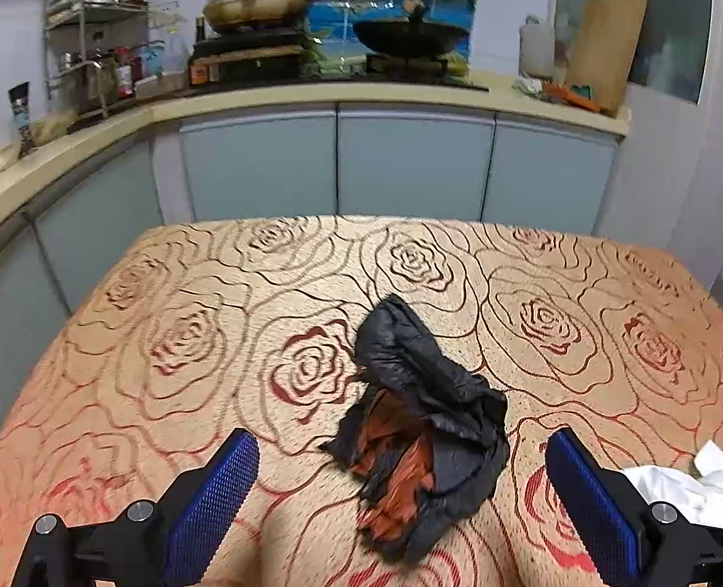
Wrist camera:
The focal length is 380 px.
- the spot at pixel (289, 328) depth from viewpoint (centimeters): 25.2
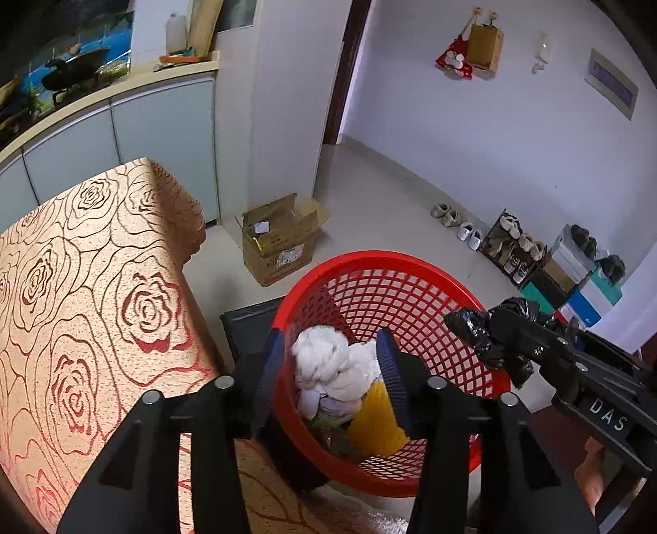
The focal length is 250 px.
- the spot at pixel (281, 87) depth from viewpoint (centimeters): 58.9
